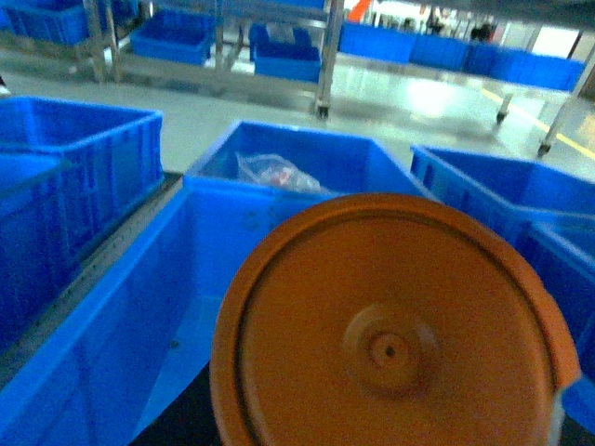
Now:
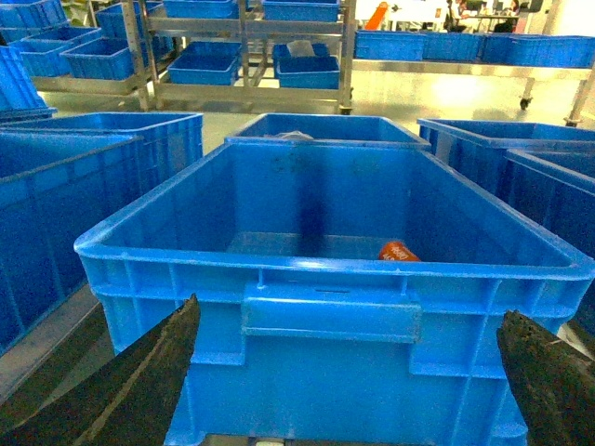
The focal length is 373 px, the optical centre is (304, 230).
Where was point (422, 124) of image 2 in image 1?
[417, 153]
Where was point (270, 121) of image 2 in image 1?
[243, 132]
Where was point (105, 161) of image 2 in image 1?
[4, 208]
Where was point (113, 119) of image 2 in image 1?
[48, 107]
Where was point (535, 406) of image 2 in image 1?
on the gripper
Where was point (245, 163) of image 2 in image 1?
[210, 214]
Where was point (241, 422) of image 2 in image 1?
out of view
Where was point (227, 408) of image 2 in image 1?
out of view
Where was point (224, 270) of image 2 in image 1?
out of view
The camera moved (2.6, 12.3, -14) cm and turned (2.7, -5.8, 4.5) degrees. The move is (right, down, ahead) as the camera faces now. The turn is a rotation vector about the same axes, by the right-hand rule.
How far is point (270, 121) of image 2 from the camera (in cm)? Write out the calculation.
In image 1: (243, 132)
Lens distortion: small
With the camera's turn undone = (243, 132) rotated by (-2.7, 5.8, -4.5) degrees = (275, 155)
Shift in y = 155 - 121 = 34 px
Pixels from centre = 155 - 230 = -75 px
Depth = (focal length · move down - pixels from centre · move ahead) / shift = (373 · 12.3 - (-75) · (-14)) / 34 = (4587.9 - 1050) / 34 = 3537.9 / 34 = 104.1 cm
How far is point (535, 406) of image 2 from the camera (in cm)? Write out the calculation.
In image 1: it moves with the camera, so can't triangulate
Depth by eye ≈ 8.4 cm
